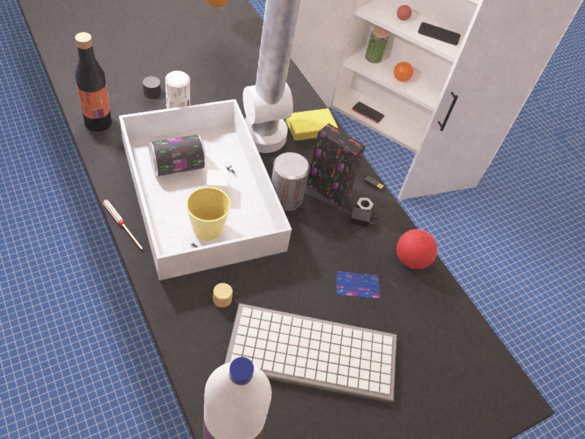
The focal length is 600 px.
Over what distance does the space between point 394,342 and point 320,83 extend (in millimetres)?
1597

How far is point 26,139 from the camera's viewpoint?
2366mm

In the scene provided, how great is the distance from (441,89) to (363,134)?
38.1 centimetres

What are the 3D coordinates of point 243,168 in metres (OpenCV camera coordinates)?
(-0.110, -0.113, 1.334)

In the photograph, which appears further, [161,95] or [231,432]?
[161,95]

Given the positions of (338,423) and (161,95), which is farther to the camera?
(161,95)

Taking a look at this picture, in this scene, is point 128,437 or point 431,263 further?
point 128,437

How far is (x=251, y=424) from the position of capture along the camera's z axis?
0.764m

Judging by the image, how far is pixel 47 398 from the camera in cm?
176.8

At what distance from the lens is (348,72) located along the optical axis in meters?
2.646

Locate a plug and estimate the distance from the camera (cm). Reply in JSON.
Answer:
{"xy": [373, 182], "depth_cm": 134.9}

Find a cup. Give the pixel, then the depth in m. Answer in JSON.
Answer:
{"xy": [208, 209], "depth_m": 1.222}

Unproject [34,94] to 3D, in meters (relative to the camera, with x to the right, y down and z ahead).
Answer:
(-1.088, -0.526, 2.521)

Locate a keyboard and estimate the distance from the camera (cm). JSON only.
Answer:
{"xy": [316, 353], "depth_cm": 107.0}

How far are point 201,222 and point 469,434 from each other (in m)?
0.612

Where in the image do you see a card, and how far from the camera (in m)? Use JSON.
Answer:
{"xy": [357, 284], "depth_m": 1.188}

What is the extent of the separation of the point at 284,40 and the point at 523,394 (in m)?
0.796

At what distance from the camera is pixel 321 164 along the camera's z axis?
49.54 inches

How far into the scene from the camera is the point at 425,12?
2328 millimetres

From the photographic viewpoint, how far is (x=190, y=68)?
4.994 ft

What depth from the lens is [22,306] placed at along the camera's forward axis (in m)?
1.933
